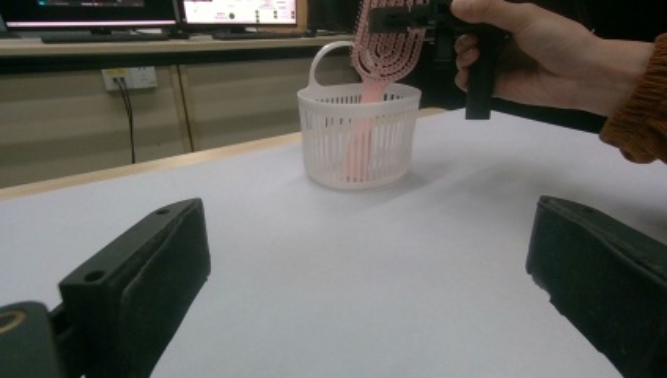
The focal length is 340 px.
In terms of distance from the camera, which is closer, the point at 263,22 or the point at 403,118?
the point at 403,118

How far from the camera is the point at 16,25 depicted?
129.3 centimetres

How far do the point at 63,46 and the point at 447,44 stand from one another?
4.259 feet

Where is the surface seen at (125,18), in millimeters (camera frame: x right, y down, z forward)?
(-906, -739, 1464)

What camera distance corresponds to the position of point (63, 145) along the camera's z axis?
1202 mm

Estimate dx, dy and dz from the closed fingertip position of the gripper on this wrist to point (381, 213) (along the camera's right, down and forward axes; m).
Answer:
(0.035, 0.015, 0.208)

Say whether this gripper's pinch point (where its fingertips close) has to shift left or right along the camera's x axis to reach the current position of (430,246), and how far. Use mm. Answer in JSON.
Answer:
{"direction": "right", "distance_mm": 68}

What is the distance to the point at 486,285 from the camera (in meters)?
0.236

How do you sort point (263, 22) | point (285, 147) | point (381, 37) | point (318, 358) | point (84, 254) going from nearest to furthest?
1. point (318, 358)
2. point (84, 254)
3. point (381, 37)
4. point (285, 147)
5. point (263, 22)

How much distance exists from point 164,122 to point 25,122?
1.380 ft

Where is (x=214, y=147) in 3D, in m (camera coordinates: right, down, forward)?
(-0.537, -0.188, 1.530)

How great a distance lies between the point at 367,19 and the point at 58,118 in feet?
4.240

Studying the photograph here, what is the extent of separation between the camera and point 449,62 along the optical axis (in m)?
0.328

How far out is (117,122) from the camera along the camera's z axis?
1266 mm

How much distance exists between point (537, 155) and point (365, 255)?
33.3 centimetres

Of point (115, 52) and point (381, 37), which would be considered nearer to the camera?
point (381, 37)

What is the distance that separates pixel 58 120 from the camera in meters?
1.167

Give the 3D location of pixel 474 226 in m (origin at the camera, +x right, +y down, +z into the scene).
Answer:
(0.125, 0.033, 0.305)

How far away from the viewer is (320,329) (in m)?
0.202

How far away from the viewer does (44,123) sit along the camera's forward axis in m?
1.148

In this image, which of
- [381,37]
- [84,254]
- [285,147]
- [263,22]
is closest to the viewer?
[84,254]

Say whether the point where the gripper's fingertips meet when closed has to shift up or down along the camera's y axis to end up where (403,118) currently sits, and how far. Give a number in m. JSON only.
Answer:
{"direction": "up", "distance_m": 0.078}

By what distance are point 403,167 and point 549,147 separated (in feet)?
0.862

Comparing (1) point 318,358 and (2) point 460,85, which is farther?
(2) point 460,85

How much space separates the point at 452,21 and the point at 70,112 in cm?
135.1

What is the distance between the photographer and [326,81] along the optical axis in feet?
5.585

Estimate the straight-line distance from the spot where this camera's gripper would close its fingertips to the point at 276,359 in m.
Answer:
0.118
